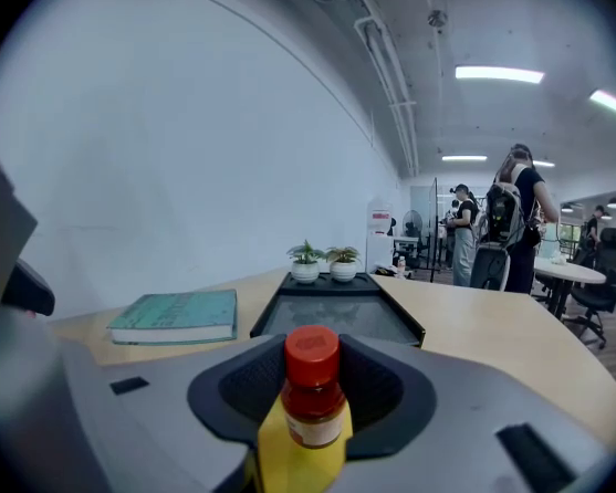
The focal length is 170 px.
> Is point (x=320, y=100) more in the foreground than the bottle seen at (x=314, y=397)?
no
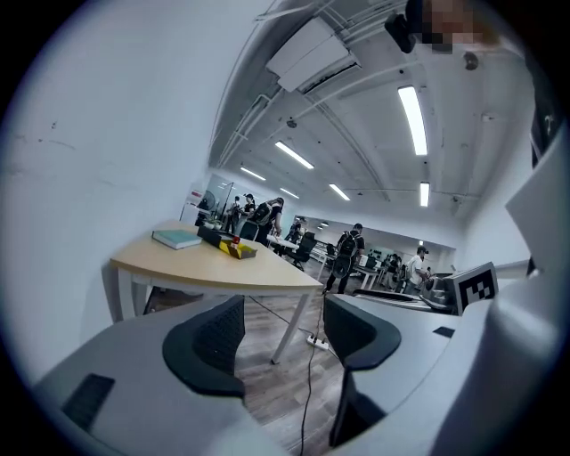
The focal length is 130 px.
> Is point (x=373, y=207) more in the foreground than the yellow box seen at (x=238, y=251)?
no
